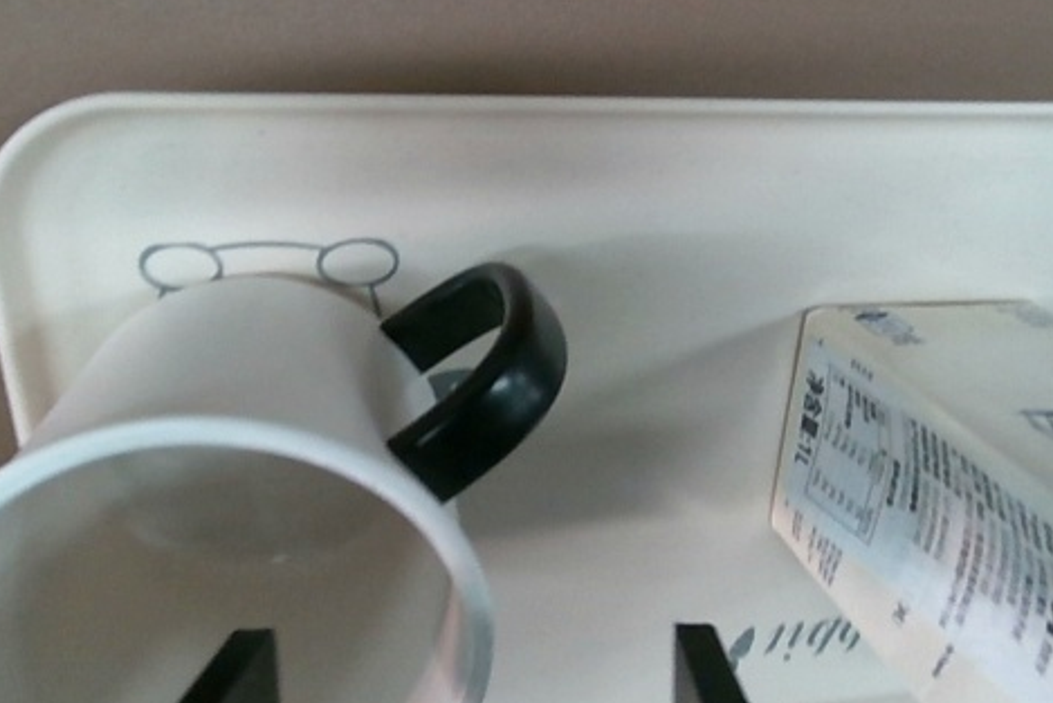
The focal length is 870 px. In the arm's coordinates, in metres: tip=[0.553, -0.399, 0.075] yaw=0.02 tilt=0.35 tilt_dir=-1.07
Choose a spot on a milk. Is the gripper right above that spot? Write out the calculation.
Milk: at (1020, 551)
Spot straight below the gripper: (478, 662)
Offset right in the image ~ 0.109 m
Offset up in the image ~ 0.012 m
Image right, in the arm's axes = (cos(yaw), sin(yaw)) = (cos(0.02), sin(0.02)) = (1.000, 0.020)
Image up, in the arm's axes = (-sin(yaw), cos(yaw)) = (-0.020, 1.000)
Move = offset right * image right + offset up * image up = 0.109 * (1.000, 0.020) + 0.012 * (-0.020, 1.000) = (0.109, 0.014) m
Goal = tip + move = (0.553, -0.399) + (0.109, 0.014) = (0.662, -0.385) m
Length of the move = sqrt(0.109**2 + 0.014**2) = 0.110 m
Lined up (within 0.02 m)? 0.110 >= 0.02, so no
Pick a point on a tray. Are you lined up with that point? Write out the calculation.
Tray: at (706, 189)
Spot straight below the gripper: (478, 662)
Offset right in the image ~ 0.071 m
Offset up in the image ~ 0.067 m
Image right, in the arm's axes = (cos(yaw), sin(yaw)) = (cos(0.02), sin(0.02)) = (1.000, 0.020)
Image up, in the arm's axes = (-sin(yaw), cos(yaw)) = (-0.020, 1.000)
Move = offset right * image right + offset up * image up = 0.071 * (1.000, 0.020) + 0.067 * (-0.020, 1.000) = (0.070, 0.068) m
Goal = tip + move = (0.553, -0.399) + (0.070, 0.068) = (0.623, -0.331) m
Length of the move = sqrt(0.070**2 + 0.068**2) = 0.098 m
Lined up (within 0.02 m)? 0.098 >= 0.02, so no
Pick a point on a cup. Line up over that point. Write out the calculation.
Cup: at (236, 394)
Spot straight below the gripper: (478, 662)
Offset right in the image ~ -0.036 m
Offset up in the image ~ 0.058 m
Image right, in the arm's axes = (cos(yaw), sin(yaw)) = (cos(0.02), sin(0.02)) = (1.000, 0.020)
Image up, in the arm's axes = (-sin(yaw), cos(yaw)) = (-0.020, 1.000)
Move = offset right * image right + offset up * image up = -0.036 * (1.000, 0.020) + 0.058 * (-0.020, 1.000) = (-0.037, 0.057) m
Goal = tip + move = (0.553, -0.399) + (-0.037, 0.057) = (0.516, -0.342) m
Length of the move = sqrt((-0.037)**2 + 0.057**2) = 0.068 m
Lined up before the move (within 0.02 m)? 0.068 >= 0.02, so no
